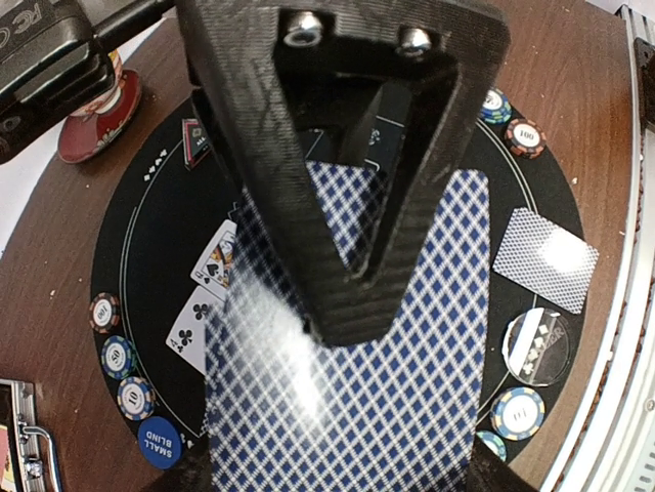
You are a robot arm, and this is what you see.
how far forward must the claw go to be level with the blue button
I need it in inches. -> 3.5
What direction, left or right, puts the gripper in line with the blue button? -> left
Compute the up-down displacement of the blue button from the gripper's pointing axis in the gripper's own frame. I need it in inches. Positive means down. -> 6.4
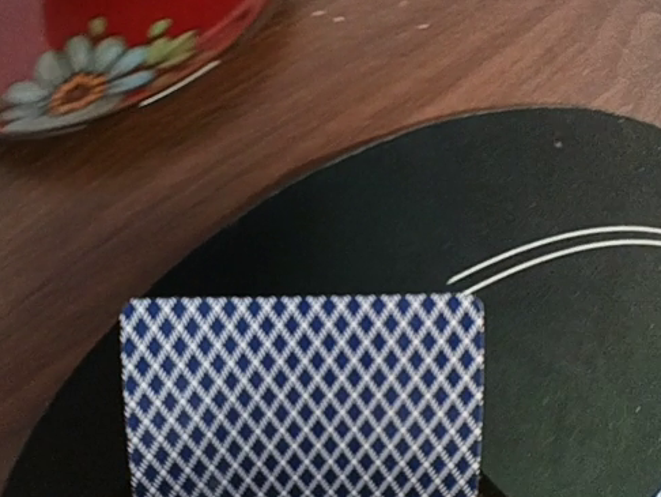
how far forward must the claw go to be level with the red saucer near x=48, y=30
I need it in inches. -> 3.3
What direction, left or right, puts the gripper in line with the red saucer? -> left
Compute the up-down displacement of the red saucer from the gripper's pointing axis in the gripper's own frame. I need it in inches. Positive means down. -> -3.9
